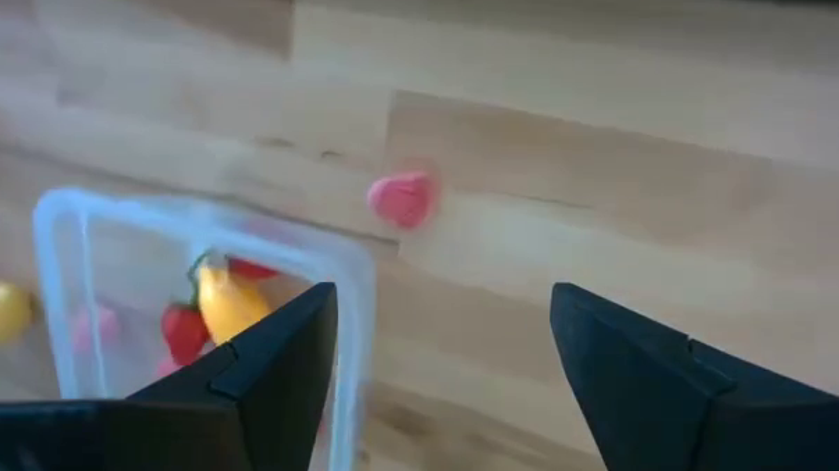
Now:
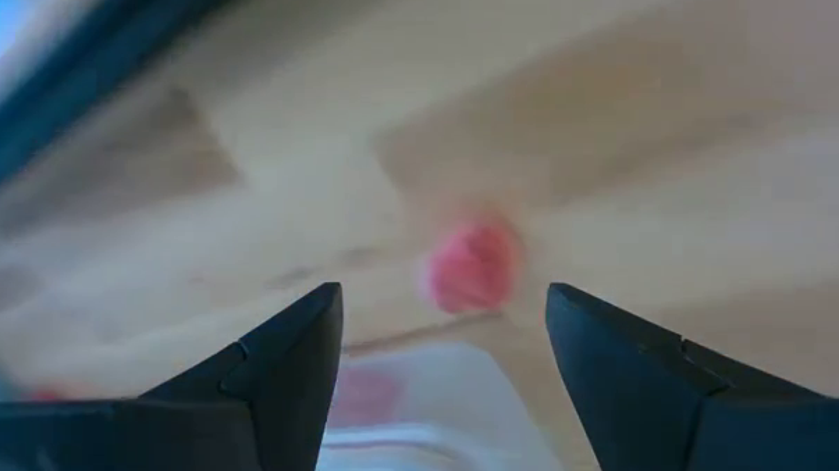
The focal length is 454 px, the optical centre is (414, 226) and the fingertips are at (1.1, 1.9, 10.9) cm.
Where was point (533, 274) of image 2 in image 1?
[436, 225]
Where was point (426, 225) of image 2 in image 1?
[390, 161]
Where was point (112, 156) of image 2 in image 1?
out of view
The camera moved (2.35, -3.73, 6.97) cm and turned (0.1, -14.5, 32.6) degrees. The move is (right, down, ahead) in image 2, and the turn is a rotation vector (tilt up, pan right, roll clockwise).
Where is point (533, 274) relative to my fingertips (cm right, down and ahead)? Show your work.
In image 1: (436, 225)
Lens distortion: small
Corrected for the turn = (436, 225) rotated by (-0.1, 14.5, -32.6) degrees = (545, 181)
Disparity in y = 181 − 274 = -93 px
Pixels from centre = 181 − 226 = -45 px
Depth = (focal length × move down − pixels from centre × move ahead) ÷ disparity = (454 × (-3.73) − (-45) × 6.97) ÷ (-93) = (-1693.42 − (-313.65)) ÷ (-93) = -1379.77 ÷ (-93) = 14.8 cm
Right of the camera = (x − centre x) × depth ÷ focal length = (533 − 414) × 14.8 ÷ 454 = 3.9 cm
Down from the camera = (y − centre y) × depth ÷ focal length = (274 − 226) × 14.8 ÷ 454 = 1.6 cm
Offset = (right, down, depth) − fingertips = (3.9, 1.6, 14.8) − (1.1, 1.9, 10.9) = (2.8, -0.3, 3.9) cm
Would the fingertips close on that exact spot? no
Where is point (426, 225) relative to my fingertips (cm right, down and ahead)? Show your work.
In image 1: (390, 161)
Lens distortion: small
Corrected for the turn = (390, 161) rotated by (-0.1, 14.5, -32.6) degrees = (468, 152)
Disparity in y = 152 − 225 = -73 px
Pixels from centre = 152 − 226 = -74 px
Depth = (focal length × move down − pixels from centre × move ahead) ÷ disparity = (454 × (-3.73) − (-74) × 6.97) ÷ (-73) = (-1693.42 − (-515.78)) ÷ (-73) = -1177.64 ÷ (-73) = 16.1 cm
Right of the camera = (x − centre x) × depth ÷ focal length = (426 − 414) × 16.1 ÷ 454 = 0.4 cm
Down from the camera = (y − centre y) × depth ÷ focal length = (225 − 226) × 16.1 ÷ 454 = 0.0 cm
Offset = (right, down, depth) − fingertips = (0.4, 0.0, 16.1) − (1.1, 1.9, 10.9) = (-0.7, -1.9, 5.2) cm
Would the fingertips close on that exact spot? no
